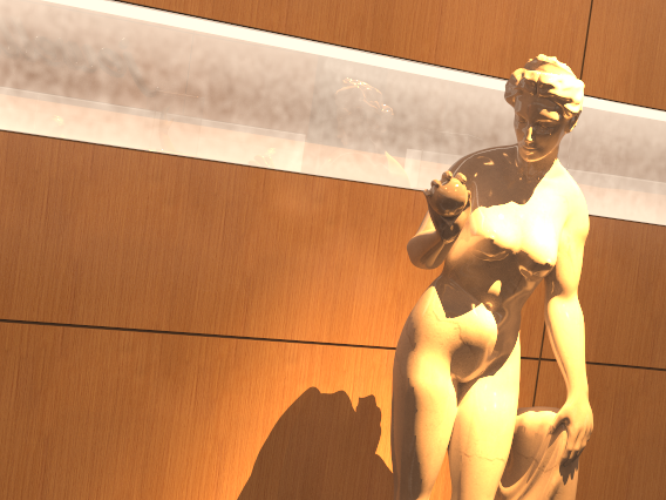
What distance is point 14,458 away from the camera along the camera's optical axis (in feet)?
9.82

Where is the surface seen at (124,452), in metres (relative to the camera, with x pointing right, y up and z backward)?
(-0.60, -0.59, -3.10)

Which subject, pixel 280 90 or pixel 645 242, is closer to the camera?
pixel 280 90

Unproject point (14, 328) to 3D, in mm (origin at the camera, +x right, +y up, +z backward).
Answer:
(-872, -214, -2955)

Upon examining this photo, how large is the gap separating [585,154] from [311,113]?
1002 millimetres

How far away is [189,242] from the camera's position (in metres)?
3.09

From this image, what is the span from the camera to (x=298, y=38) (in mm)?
3139

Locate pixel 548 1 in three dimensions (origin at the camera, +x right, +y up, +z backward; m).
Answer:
(0.72, 0.83, -3.41)

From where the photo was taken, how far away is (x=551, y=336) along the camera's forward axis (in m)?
2.80

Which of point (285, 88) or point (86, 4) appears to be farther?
point (285, 88)

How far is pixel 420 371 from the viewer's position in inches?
108

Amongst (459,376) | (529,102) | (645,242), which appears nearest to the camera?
(529,102)

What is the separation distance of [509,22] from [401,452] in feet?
4.80

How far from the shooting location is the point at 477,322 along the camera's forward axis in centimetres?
274

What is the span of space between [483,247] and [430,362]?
34cm

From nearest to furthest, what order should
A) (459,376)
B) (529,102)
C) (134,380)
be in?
(529,102)
(459,376)
(134,380)

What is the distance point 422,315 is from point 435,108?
0.85 metres

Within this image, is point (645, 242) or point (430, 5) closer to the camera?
point (430, 5)

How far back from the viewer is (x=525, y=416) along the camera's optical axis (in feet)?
9.36

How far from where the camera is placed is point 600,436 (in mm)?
3648

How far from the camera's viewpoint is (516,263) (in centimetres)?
272

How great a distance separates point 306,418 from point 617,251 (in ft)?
4.07

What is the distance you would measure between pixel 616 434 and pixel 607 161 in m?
0.98
